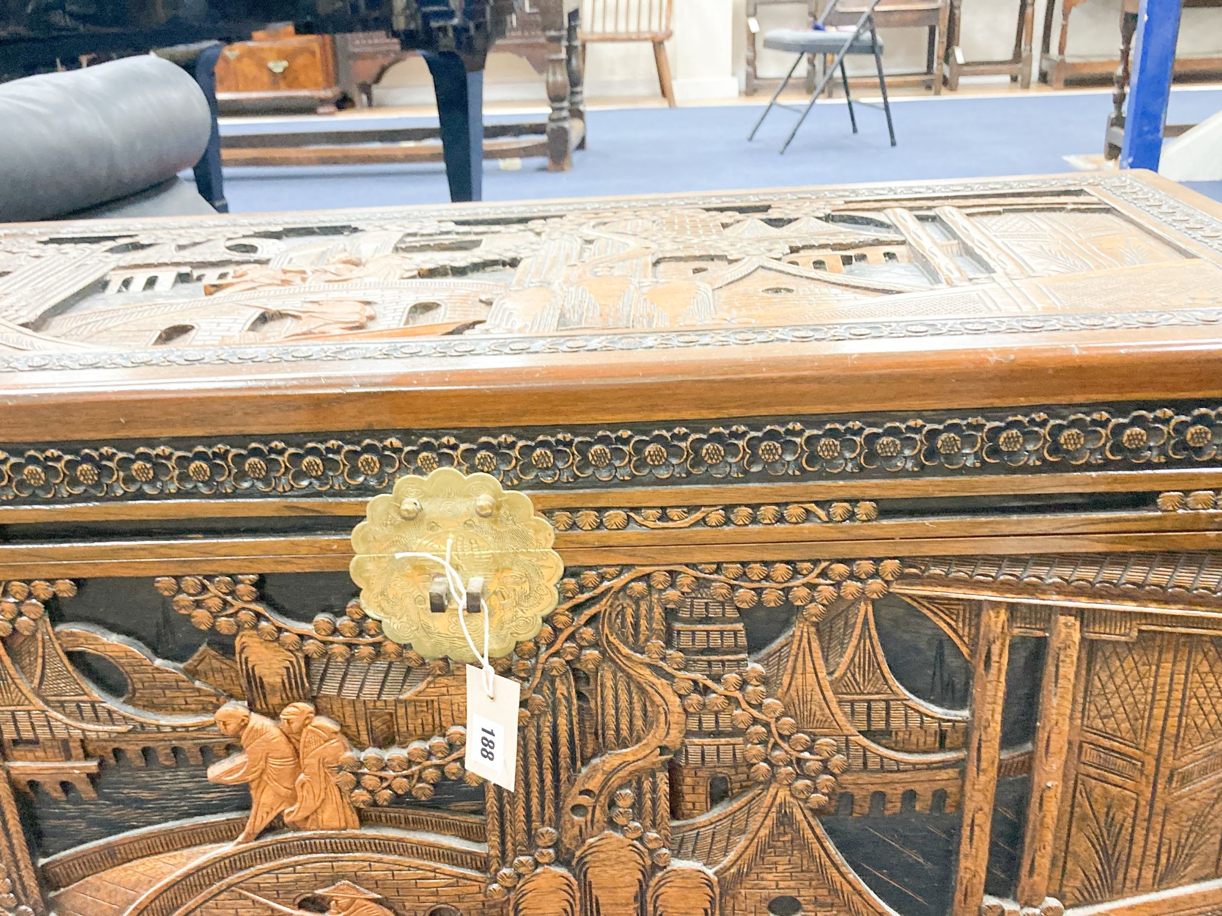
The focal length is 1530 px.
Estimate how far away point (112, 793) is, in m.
1.003
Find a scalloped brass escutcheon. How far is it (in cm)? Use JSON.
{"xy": [475, 552], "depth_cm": 91.7}
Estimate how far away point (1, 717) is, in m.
0.973
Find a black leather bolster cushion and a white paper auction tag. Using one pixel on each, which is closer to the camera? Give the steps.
Black leather bolster cushion: pixel (12, 146), depth ≈ 143.2 cm
White paper auction tag: pixel (491, 727), depth ≈ 95.0 cm
Compare the depths: 95.0 < 143.2
Closer: white paper auction tag
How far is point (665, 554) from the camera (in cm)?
91.4
